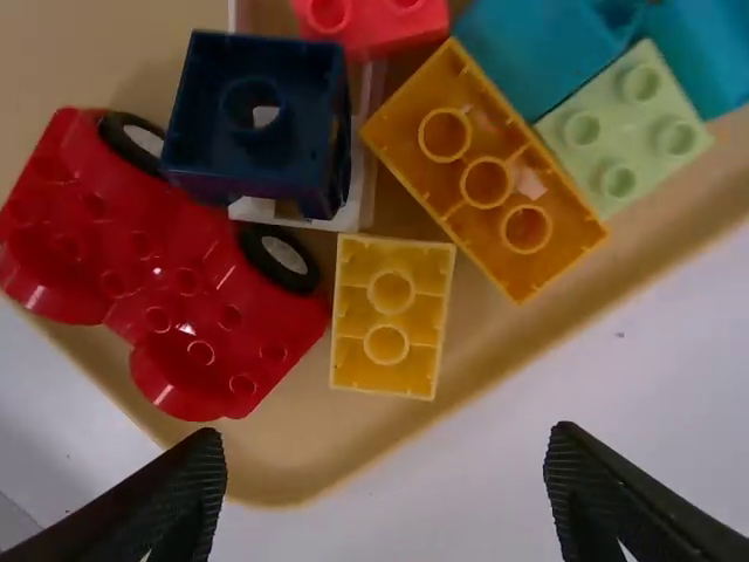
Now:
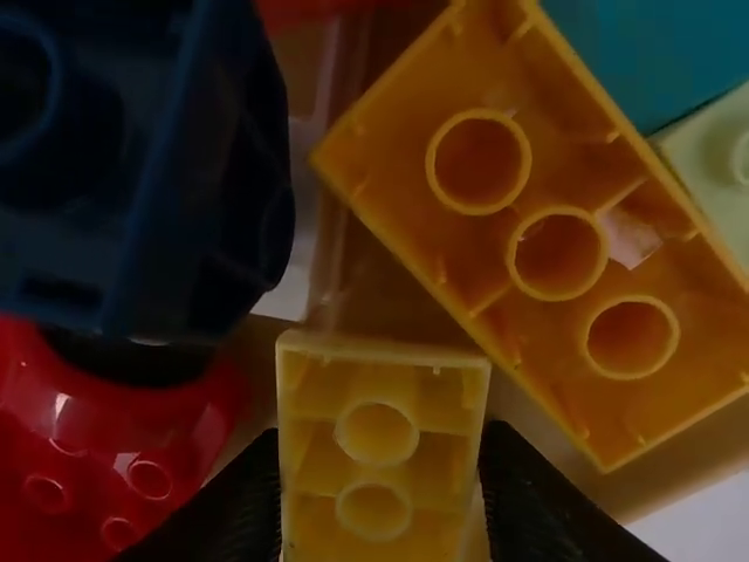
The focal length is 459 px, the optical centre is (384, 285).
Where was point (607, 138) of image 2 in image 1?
[508, 122]
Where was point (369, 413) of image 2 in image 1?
[385, 284]
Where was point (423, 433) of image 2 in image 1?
[417, 295]
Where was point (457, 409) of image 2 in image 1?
[436, 280]
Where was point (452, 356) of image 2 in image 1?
[432, 247]
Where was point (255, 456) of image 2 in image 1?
on the gripper
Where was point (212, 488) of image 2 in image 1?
on the gripper
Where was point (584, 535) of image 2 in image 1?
on the gripper
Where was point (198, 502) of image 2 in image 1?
on the gripper
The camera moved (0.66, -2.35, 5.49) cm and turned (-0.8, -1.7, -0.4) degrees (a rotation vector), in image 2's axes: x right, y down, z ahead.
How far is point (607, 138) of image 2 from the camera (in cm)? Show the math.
Match in image 1: (508, 122)
Lens distortion: small
With the camera's turn undone = (508, 122) rotated by (0.8, 1.7, 0.4) degrees = (525, 114)
Parallax in x = 525 − 607 = -82 px
Pixels from centre = 525 − 384 = 141 px
Depth = (focal length × move right − pixels from centre × move ahead) ÷ parallax = (459 × 0.66 − 141 × 5.49) ÷ (-82) = (302.94 − 774.09) ÷ (-82) = -471.15 ÷ (-82) = 5.7 cm
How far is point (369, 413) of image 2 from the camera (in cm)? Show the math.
Match in image 1: (385, 284)
Lens distortion: small
With the camera's turn undone = (385, 284) rotated by (0.8, 1.7, 0.4) degrees = (399, 278)
Parallax in y = 278 − 413 = -135 px
Pixels from centre = 278 − 285 = -7 px
Depth = (focal length × move down − pixels from centre × move ahead) ÷ parallax = (459 × (-2.35) − (-7) × 5.49) ÷ (-135) = (-1078.65 − (-38.43)) ÷ (-135) = -1040.22 ÷ (-135) = 7.7 cm
